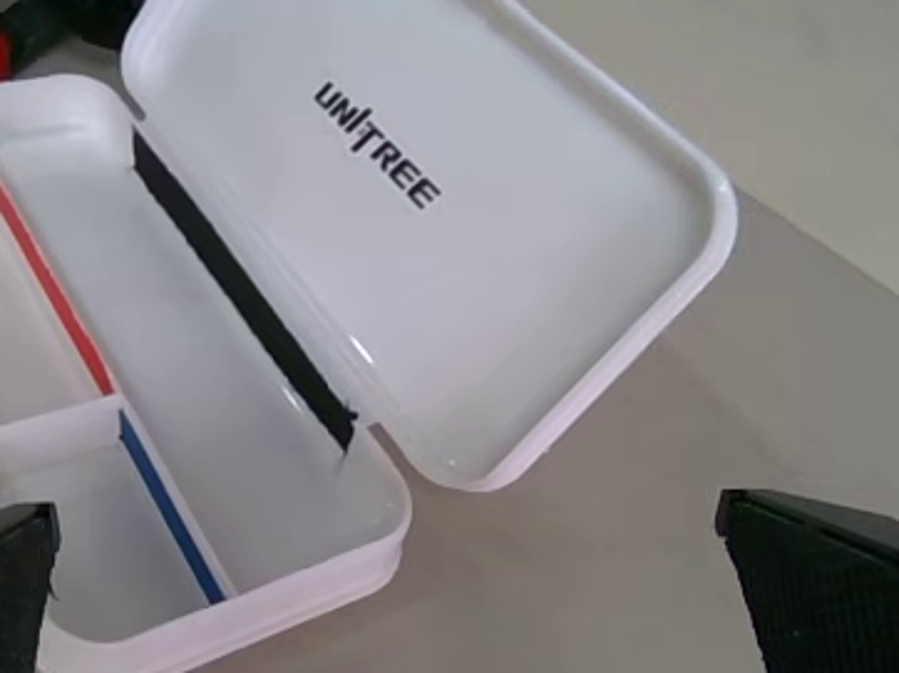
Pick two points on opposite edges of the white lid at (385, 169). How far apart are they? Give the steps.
Physical size ≈ 9.4 cm
Edge pixels: (273, 298), (525, 10)
Apparent size = √((525 - 273)² + (298 - 10)²) = 383 px
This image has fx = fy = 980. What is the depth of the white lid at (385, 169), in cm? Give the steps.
Depth = focal length · physical size / apparent size = 980 · 9.4 / 383 = 24.1 cm
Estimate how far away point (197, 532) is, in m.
0.209
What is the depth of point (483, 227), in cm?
22.7
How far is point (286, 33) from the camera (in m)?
0.277
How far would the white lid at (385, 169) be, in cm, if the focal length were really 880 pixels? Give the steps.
Depth = focal length · physical size / apparent size = 880 · 9.4 / 383 = 21.6 cm
